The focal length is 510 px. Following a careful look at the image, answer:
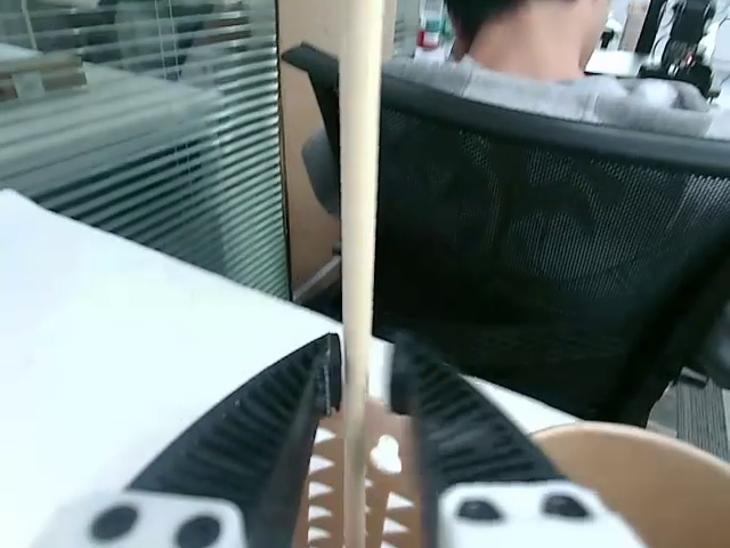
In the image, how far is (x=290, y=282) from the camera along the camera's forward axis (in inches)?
51.55

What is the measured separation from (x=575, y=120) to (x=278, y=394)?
14.75 inches

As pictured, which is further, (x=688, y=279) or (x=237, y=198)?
(x=237, y=198)

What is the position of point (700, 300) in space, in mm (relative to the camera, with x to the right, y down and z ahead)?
(323, 26, 510)

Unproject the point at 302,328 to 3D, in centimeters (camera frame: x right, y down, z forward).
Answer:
(-5.7, 4.3, 40.9)

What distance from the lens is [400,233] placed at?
613 millimetres

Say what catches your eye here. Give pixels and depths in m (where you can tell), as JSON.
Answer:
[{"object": "chopstick", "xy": [362, 172], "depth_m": 0.109}, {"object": "black mesh office chair", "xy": [548, 227]}]

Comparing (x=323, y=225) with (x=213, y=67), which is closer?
(x=213, y=67)

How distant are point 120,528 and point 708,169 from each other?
426mm

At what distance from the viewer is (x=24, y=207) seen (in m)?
0.52

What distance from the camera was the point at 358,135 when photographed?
105mm

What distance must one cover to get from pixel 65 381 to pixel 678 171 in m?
0.46

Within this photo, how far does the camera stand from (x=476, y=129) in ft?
1.45

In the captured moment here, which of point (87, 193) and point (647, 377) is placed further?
point (87, 193)

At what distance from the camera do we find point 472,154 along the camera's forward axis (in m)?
0.48

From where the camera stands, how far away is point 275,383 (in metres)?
0.11

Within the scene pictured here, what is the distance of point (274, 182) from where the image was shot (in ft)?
3.68

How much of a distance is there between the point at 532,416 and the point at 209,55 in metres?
0.84
